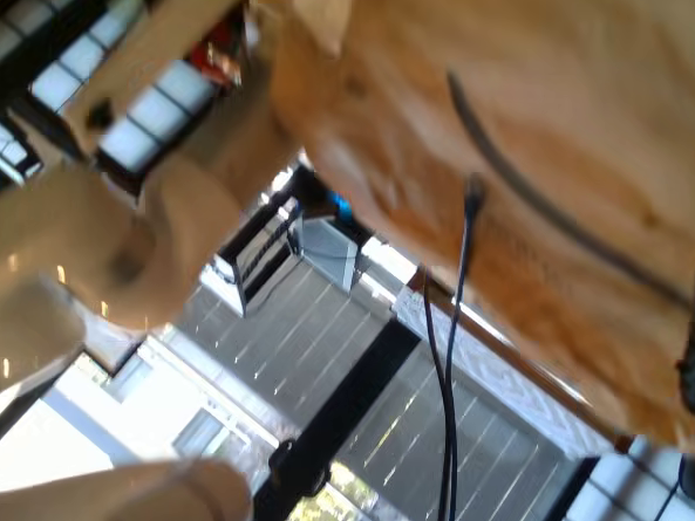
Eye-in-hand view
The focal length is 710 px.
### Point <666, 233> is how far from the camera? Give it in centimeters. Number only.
44.1

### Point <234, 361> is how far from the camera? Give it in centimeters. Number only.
356.6

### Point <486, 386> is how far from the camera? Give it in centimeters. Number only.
262.9

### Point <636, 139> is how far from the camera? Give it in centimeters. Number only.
39.2

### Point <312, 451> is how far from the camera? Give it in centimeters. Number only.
261.9

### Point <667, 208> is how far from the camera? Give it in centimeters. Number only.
42.2

